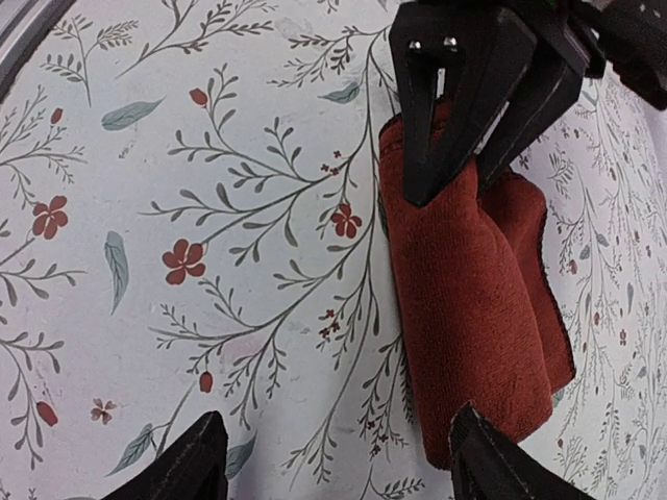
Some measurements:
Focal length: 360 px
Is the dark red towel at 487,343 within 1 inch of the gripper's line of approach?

No.

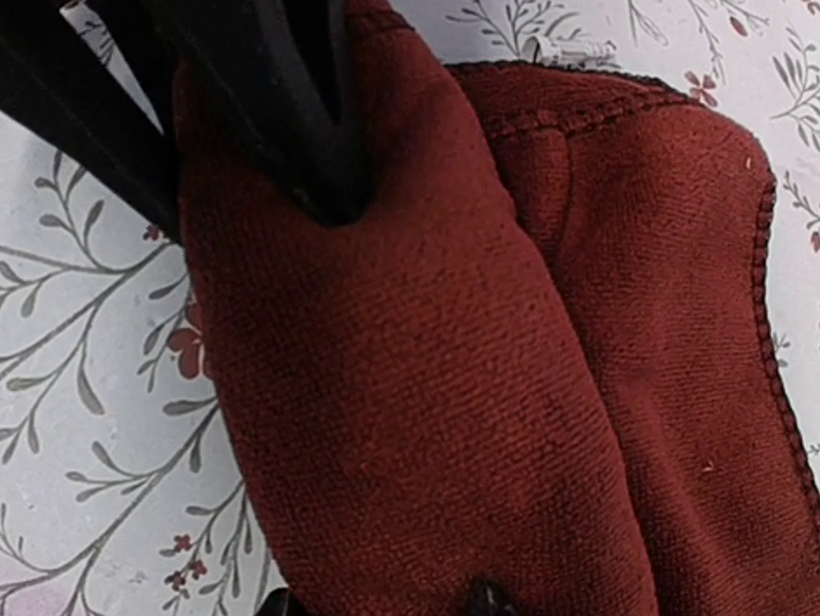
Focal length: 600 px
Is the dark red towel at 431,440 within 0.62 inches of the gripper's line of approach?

No.

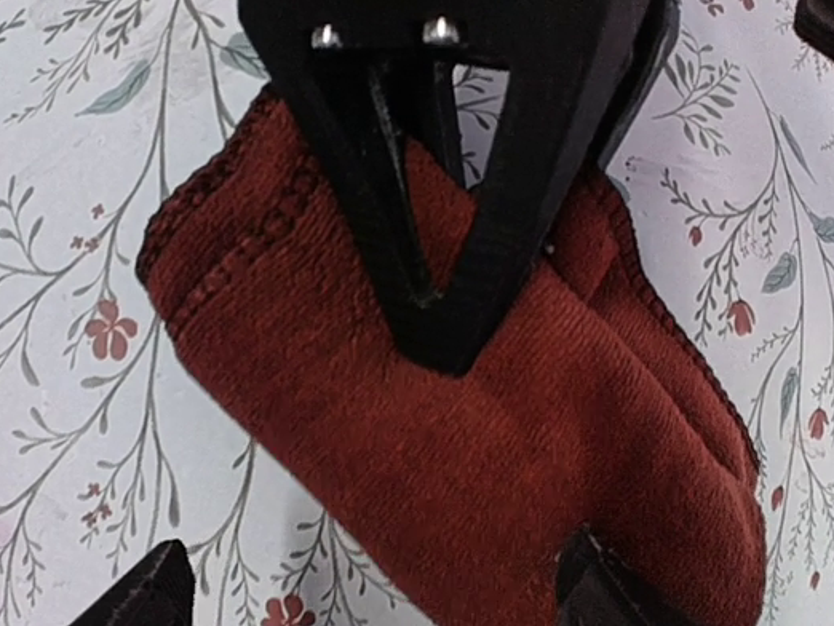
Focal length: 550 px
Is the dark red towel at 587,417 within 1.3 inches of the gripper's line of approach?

No.

